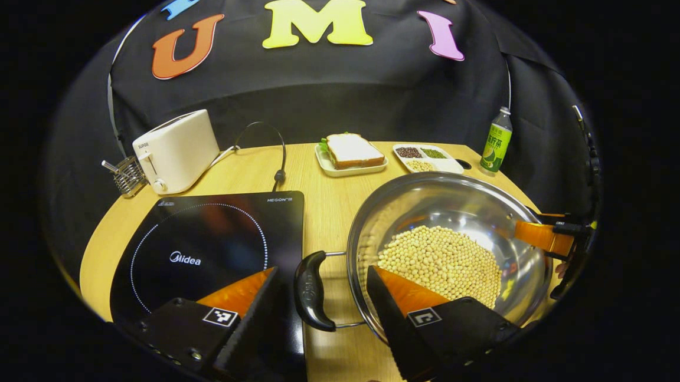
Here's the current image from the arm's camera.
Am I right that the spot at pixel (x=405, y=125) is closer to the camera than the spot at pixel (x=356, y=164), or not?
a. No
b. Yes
a
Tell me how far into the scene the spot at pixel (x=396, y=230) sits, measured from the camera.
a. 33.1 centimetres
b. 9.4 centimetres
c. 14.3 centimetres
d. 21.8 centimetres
d
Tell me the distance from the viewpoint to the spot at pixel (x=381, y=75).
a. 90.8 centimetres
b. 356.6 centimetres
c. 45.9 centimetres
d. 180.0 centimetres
c
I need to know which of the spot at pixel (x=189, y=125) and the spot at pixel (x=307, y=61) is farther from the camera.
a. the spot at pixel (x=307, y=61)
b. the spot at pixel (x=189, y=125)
a
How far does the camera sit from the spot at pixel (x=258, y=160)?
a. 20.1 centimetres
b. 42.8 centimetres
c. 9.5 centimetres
b
